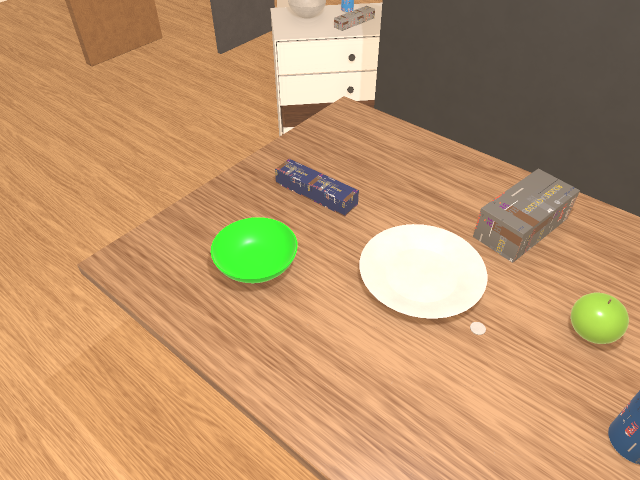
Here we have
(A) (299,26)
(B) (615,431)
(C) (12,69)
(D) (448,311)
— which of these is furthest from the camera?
(C) (12,69)

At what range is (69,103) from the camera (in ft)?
9.837

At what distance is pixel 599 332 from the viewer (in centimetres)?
78.7

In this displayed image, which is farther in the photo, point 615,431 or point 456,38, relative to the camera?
point 456,38

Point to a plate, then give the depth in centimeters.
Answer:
(423, 271), 93.5 centimeters

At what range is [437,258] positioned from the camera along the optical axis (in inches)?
37.73

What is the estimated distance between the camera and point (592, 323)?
31.05 inches

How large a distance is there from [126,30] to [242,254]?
302.5cm

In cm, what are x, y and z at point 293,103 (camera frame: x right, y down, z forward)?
(-11.1, -57.3, 216.0)

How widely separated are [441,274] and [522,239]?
0.154m

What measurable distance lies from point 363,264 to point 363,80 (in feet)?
4.566

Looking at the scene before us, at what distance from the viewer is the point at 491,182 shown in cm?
112.5

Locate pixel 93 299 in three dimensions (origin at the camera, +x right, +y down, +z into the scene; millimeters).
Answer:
(-864, 227, 1965)

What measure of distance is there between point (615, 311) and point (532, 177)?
0.329m

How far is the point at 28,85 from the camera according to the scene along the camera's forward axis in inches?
124.09

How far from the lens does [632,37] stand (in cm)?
102.9

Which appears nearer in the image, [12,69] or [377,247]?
[377,247]

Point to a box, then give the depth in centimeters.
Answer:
(317,187), 105.3 centimeters

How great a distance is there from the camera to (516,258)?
3.130ft
